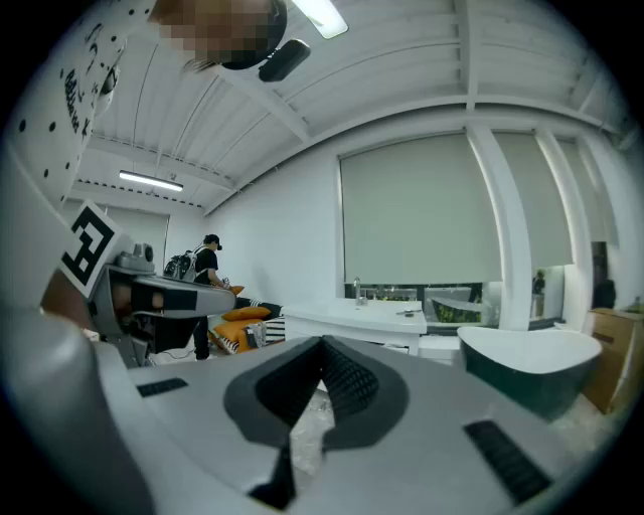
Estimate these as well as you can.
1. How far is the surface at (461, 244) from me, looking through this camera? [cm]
105.2
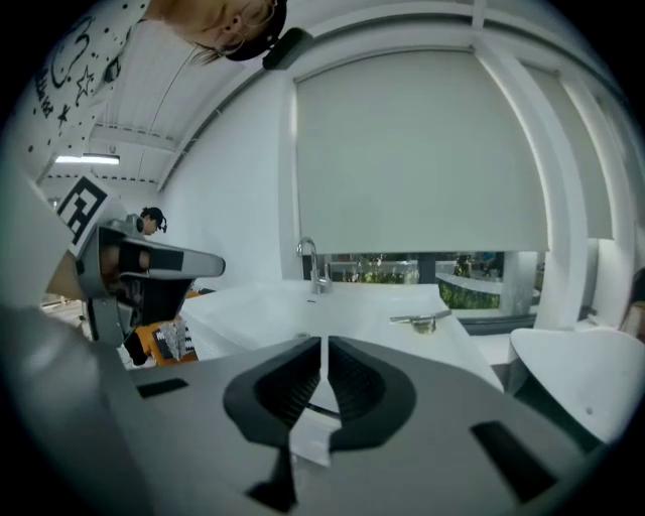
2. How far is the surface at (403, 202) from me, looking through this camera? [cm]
68.7
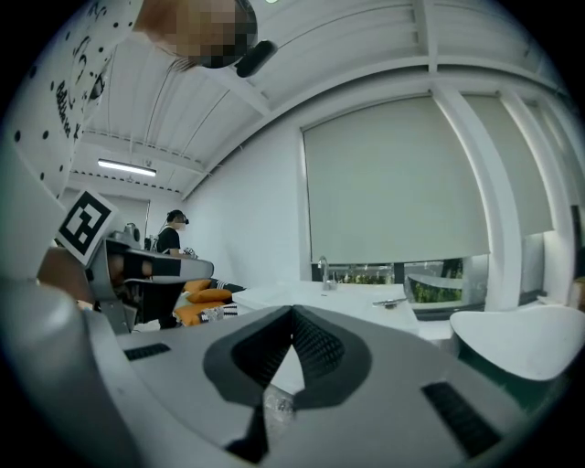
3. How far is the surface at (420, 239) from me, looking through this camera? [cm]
79.0
